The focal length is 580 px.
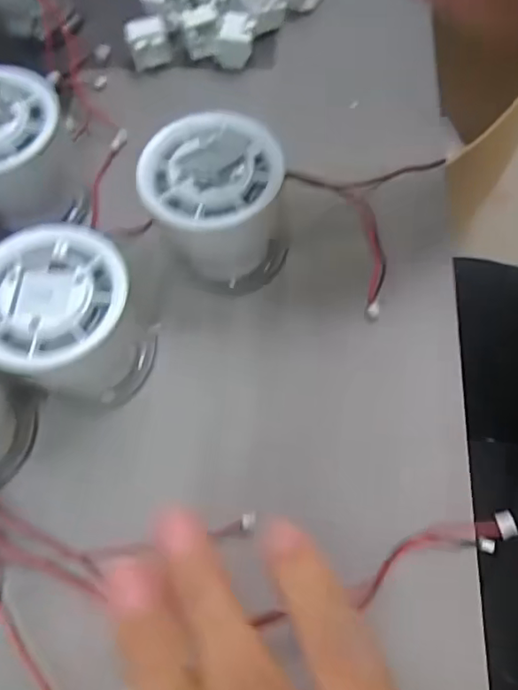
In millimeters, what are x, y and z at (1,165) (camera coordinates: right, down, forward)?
(-104, -72, 246)

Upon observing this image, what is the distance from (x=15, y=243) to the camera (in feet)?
0.735

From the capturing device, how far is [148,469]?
0.786ft

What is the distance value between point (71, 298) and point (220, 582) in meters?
0.119

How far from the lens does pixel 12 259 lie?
22.2 centimetres

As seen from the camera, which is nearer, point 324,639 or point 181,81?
point 324,639

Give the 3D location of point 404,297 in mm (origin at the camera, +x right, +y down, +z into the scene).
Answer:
(66, -21, 260)

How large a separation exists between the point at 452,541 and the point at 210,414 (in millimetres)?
112

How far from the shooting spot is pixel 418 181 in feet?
0.931

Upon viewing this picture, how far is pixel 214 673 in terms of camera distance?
0.123 m

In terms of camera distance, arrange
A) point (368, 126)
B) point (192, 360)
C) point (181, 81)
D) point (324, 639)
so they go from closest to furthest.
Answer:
point (324, 639) → point (192, 360) → point (181, 81) → point (368, 126)

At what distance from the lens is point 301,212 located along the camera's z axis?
277 millimetres

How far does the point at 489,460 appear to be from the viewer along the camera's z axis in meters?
0.442

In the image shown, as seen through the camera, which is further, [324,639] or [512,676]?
[512,676]

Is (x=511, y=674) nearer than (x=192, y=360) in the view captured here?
No

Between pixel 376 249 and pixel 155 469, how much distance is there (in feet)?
0.462

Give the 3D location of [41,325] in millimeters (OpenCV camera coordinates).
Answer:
(-76, -6, 207)

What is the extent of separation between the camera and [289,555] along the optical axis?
152 mm

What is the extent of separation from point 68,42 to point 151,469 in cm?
24.6

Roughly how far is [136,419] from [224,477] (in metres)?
0.046

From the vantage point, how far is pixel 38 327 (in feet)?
0.682

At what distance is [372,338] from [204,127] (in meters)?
0.114

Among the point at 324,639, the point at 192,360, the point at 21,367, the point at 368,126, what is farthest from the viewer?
the point at 368,126
